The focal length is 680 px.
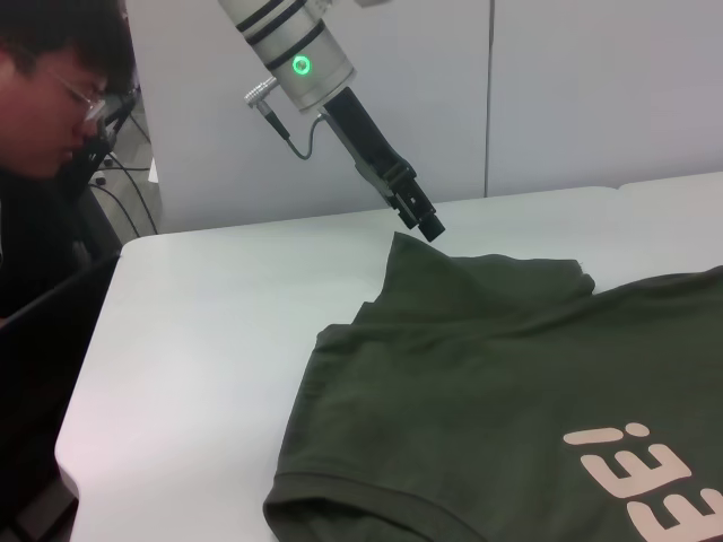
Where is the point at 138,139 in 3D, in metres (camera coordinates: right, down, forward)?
(-0.722, -0.422, 2.164)

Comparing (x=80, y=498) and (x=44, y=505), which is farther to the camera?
(x=44, y=505)

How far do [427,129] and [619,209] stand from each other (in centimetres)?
24.4

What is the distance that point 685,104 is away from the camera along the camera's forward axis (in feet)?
2.831

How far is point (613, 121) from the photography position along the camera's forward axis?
862mm

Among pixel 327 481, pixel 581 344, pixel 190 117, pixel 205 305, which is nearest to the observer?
pixel 327 481

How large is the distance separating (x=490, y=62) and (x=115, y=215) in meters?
1.453

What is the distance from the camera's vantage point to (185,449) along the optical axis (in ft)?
1.458

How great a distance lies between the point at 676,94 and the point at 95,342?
0.726m

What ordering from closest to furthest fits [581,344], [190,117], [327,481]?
1. [327,481]
2. [581,344]
3. [190,117]

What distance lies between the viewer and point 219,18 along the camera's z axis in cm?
74.1

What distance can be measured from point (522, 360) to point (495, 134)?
422 mm

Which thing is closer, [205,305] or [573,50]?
[205,305]

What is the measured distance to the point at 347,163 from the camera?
0.832 metres

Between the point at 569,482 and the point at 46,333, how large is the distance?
1.670ft

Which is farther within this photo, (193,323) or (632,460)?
(193,323)

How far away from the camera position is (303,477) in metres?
0.388

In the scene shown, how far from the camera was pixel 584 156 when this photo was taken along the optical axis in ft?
2.883

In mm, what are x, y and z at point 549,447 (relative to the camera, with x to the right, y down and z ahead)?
(110, 106, 416)

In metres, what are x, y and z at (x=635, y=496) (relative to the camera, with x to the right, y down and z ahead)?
(0.145, 0.121, 0.376)

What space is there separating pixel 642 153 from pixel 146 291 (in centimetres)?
63.2

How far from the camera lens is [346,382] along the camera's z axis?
19.18 inches

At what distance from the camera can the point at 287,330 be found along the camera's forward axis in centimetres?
58.0
